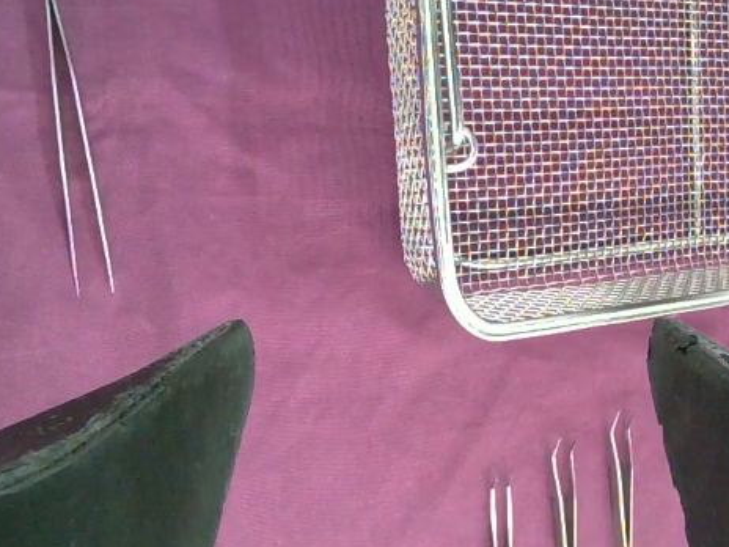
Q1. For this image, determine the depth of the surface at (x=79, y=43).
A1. 26.8 cm.

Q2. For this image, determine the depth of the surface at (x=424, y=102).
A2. 23.7 cm.

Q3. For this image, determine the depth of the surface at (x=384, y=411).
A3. 31.6 cm.

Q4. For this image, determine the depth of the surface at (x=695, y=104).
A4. 34.0 cm.

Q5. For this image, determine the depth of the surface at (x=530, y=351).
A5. 33.2 cm.

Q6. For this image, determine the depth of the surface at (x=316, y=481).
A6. 31.2 cm.

